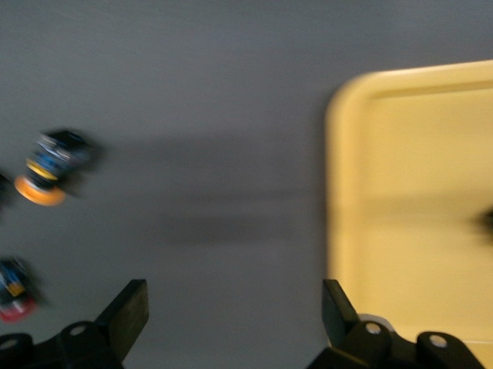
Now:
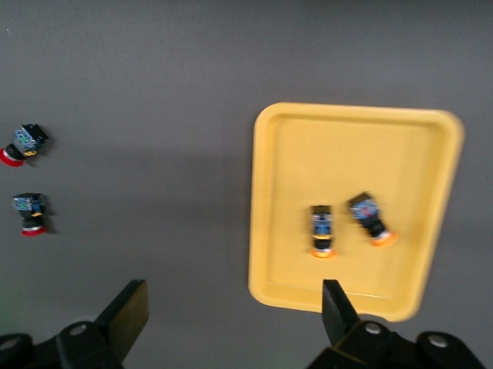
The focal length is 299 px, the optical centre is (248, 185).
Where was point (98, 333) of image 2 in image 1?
on the gripper
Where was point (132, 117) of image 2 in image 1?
[127, 132]
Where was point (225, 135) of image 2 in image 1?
[277, 140]
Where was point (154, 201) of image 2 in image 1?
[179, 249]
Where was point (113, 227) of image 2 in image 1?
hidden
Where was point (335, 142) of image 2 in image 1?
[464, 125]
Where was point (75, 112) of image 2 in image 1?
[40, 139]
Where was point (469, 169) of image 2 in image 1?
out of view
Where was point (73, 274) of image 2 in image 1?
hidden
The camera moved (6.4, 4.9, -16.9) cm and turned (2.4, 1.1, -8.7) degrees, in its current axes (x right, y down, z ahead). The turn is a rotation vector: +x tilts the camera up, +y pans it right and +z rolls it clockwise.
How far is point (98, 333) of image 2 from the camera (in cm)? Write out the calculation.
Match in image 1: it moves with the camera, so can't triangulate
Estimated depth ~ 10.7 cm
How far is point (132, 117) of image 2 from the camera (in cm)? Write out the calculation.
Match in image 1: (127, 132)
Lens distortion: small
Without the rotation = (127, 132) rotated by (-2.4, -1.1, 8.7) degrees = (130, 126)
Disparity in y = 126 - 117 = 9 px, too small to triangulate
Estimated depth ~ 47.4 cm
